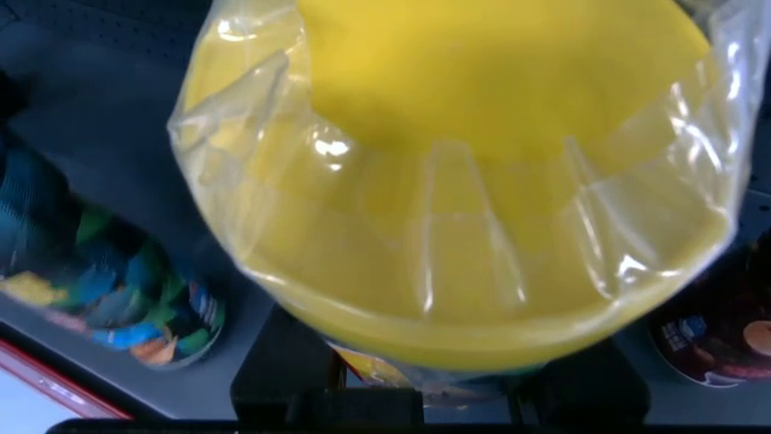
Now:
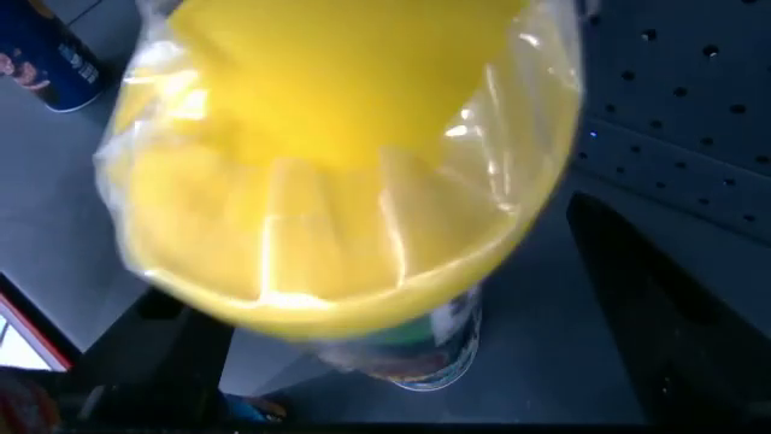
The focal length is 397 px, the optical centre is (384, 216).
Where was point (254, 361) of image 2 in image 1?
hidden
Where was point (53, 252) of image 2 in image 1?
out of view
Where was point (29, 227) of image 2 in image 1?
out of view
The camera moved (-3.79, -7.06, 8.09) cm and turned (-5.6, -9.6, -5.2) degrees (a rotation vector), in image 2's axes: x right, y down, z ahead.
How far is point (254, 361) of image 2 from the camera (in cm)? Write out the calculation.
Match in image 1: hidden, so can't triangulate
Depth by eye ≈ 23.3 cm
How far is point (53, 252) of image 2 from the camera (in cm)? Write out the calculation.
Match in image 1: out of view, so can't triangulate
Depth by eye ≈ 29.1 cm
